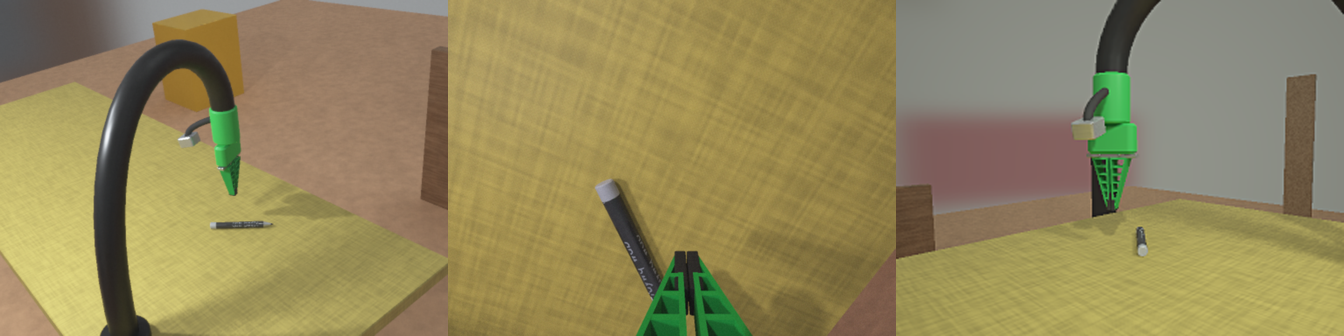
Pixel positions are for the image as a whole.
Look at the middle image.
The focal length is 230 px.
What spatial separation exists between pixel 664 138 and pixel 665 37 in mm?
71

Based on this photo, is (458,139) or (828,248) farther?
(828,248)

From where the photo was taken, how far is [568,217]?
196 mm

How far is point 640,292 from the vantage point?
0.215 metres

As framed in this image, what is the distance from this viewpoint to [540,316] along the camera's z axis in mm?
223

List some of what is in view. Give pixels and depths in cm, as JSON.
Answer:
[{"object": "marker", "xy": [629, 235], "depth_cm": 18.3}]

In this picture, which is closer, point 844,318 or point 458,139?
point 458,139

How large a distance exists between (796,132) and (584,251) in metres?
0.207

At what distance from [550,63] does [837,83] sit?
0.698ft

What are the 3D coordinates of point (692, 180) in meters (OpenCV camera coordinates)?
(0.017, 0.010, 0.187)

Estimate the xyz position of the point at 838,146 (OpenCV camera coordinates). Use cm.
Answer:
(13.3, -1.7, 17.9)

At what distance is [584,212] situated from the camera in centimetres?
19.4

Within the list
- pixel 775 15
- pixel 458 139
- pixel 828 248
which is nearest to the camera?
pixel 775 15

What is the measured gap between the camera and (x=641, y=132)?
177mm

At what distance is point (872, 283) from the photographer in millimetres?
1143

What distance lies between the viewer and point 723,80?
16.7cm

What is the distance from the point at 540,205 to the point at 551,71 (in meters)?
0.110

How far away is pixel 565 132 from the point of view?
0.177 meters
